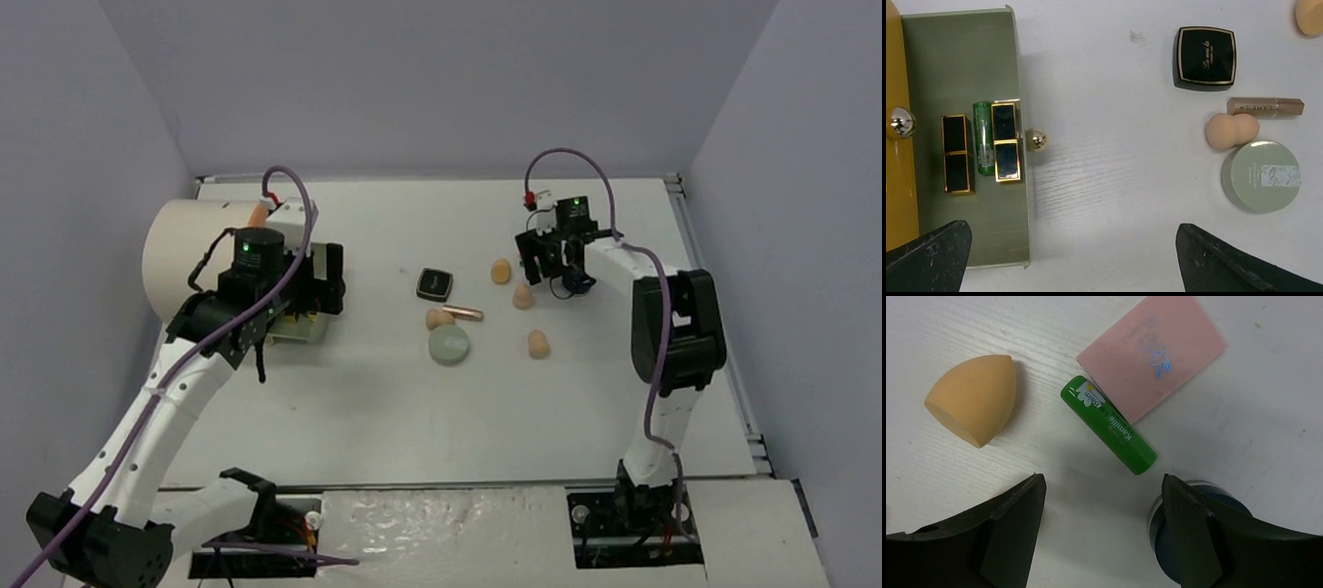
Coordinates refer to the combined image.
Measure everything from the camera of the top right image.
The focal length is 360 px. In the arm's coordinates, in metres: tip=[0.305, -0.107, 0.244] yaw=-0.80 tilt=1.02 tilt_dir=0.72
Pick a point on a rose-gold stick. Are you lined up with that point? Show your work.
Rose-gold stick: pixel (1265, 106)
Where the gripper would land, going straight down: (1063, 234)
Offset right in the picture ≈ 0.214 m
Offset up in the picture ≈ 0.137 m
Picture right, in the arm's axes = (cos(yaw), sin(yaw)) = (cos(-0.80), sin(-0.80)) = (0.697, -0.717)
Picture up, in the arm's axes = (-sin(yaw), cos(yaw)) = (0.717, 0.697)
Move = offset right · picture right + offset up · picture up = 0.214 · (0.697, -0.717) + 0.137 · (0.717, 0.697) = (0.247, -0.058) m
Target = tip + move = (0.305, -0.107) + (0.247, -0.058) = (0.552, -0.165) m
Distance to move = √(0.247² + (-0.058)²) = 0.254 m
Lined up (within 0.02 m)? 0.254 ≥ 0.02, so no
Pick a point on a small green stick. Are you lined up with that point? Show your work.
Small green stick: pixel (982, 138)
Where the gripper would land, going straight down: (1063, 234)
Offset right in the picture ≈ -0.078 m
Offset up in the picture ≈ 0.088 m
Picture right, in the arm's axes = (cos(yaw), sin(yaw)) = (cos(-0.80), sin(-0.80)) = (0.697, -0.717)
Picture up, in the arm's axes = (-sin(yaw), cos(yaw)) = (0.717, 0.697)
Move = offset right · picture right + offset up · picture up = -0.078 · (0.697, -0.717) + 0.088 · (0.717, 0.697) = (0.009, 0.117) m
Target = tip + move = (0.305, -0.107) + (0.009, 0.117) = (0.314, 0.010) m
Distance to move = √(0.009² + 0.117²) = 0.117 m
Lined up (within 0.02 m)? 0.117 ≥ 0.02, so no
